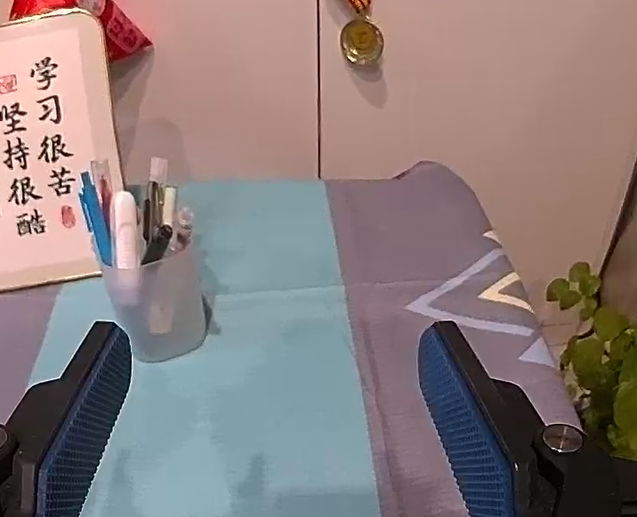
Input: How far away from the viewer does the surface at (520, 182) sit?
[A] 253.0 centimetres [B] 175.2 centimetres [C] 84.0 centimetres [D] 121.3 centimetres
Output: C
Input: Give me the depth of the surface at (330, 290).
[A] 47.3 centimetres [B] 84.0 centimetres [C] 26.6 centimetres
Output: A
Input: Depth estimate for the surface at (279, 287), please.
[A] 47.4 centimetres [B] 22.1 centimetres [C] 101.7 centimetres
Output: A
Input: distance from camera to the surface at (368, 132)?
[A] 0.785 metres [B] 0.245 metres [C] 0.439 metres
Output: A
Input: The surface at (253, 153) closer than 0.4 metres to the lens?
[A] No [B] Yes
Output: A
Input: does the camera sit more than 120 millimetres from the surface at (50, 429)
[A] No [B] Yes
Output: A
